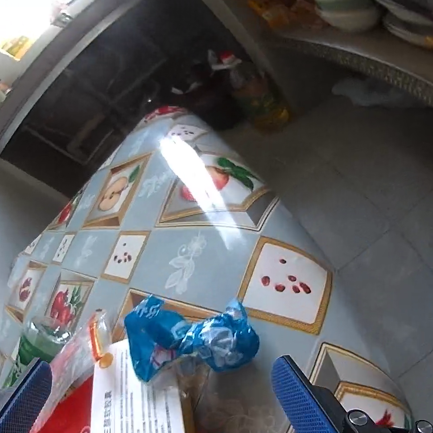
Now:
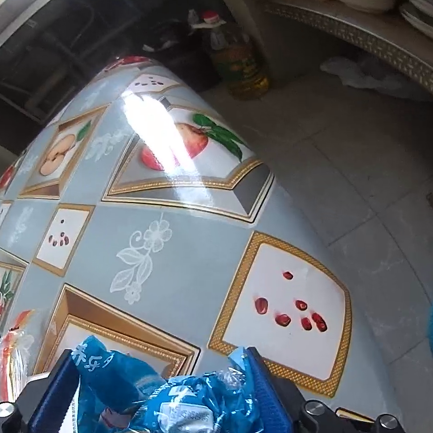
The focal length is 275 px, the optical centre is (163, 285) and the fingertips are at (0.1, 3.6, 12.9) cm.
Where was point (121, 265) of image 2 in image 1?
[173, 269]
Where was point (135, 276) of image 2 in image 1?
[182, 275]
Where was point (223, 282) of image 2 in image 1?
[240, 270]
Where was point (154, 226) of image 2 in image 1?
[194, 240]
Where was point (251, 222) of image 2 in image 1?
[258, 231]
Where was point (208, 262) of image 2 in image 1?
[230, 259]
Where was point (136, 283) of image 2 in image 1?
[183, 280]
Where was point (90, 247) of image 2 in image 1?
[149, 260]
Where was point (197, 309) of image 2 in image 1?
[224, 289]
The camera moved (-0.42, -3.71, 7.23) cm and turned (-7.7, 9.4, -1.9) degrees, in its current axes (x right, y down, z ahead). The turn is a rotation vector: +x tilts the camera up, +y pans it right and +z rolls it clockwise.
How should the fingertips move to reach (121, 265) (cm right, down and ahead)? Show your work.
Match in image 1: (173, 269)
Lens distortion: small
With the camera's turn undone = (173, 269) rotated by (7.7, -9.4, 1.9) degrees = (129, 231)
Disparity in y = 231 − 265 = -34 px
Pixels from centre = 231 − 285 = -54 px
Depth = (focal length × move down − pixels from centre × move ahead) / disparity = (275 × (-3.71) − (-54) × 7.23) / (-34) = (-1020.25 − (-390.42)) / (-34) = -629.83 / (-34) = 18.5 cm
Right of the camera = (x − centre x) × depth / focal length = (121 − 163) × 18.5 / 275 = -2.8 cm
Down from the camera = (y − centre y) × depth / focal length = (265 − 285) × 18.5 / 275 = -1.3 cm
Offset = (right, down, depth) − fingertips = (-2.8, -1.3, 18.5) − (0.1, 3.6, 12.9) = (-2.9, -4.9, 5.6) cm
Between the fingers? no
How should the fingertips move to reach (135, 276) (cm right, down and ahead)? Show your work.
Match in image 1: (182, 275)
Lens distortion: small
With the camera's turn undone = (182, 275) rotated by (7.7, -9.4, 1.9) degrees = (138, 237)
Disparity in y = 237 − 276 = -39 px
Pixels from centre = 237 − 285 = -48 px
Depth = (focal length × move down − pixels from centre × move ahead) / disparity = (275 × (-3.71) − (-48) × 7.23) / (-39) = (-1020.25 − (-347.04)) / (-39) = -673.21 / (-39) = 17.3 cm
Right of the camera = (x − centre x) × depth / focal length = (135 − 163) × 17.3 / 275 = -1.8 cm
Down from the camera = (y − centre y) × depth / focal length = (276 − 285) × 17.3 / 275 = -0.6 cm
Offset = (right, down, depth) − fingertips = (-1.8, -0.6, 17.3) − (0.1, 3.6, 12.9) = (-1.9, -4.2, 4.4) cm
Between the fingers? no
